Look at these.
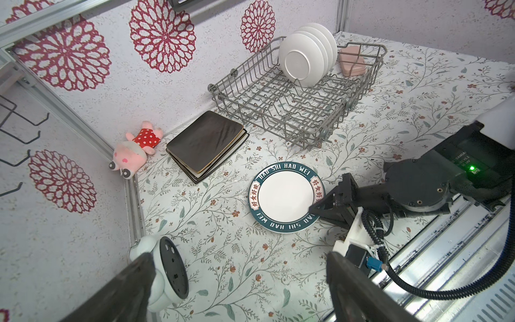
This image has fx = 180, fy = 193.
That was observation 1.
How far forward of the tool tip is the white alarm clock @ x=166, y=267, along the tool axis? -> 0.146 meters
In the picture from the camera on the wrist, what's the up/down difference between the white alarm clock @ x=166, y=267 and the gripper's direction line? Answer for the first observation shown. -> 0.215 meters down
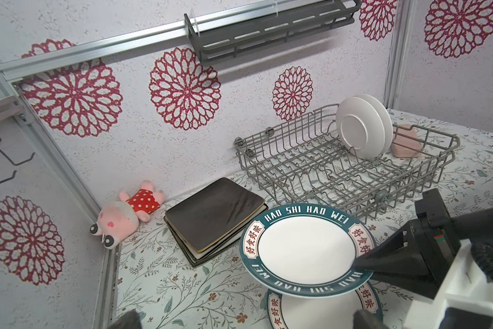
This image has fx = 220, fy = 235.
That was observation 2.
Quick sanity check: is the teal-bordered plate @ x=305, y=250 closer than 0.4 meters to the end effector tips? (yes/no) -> Yes
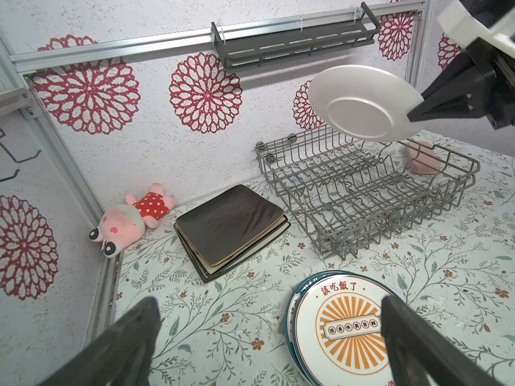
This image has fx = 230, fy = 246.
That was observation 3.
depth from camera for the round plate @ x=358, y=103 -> 0.331 meters
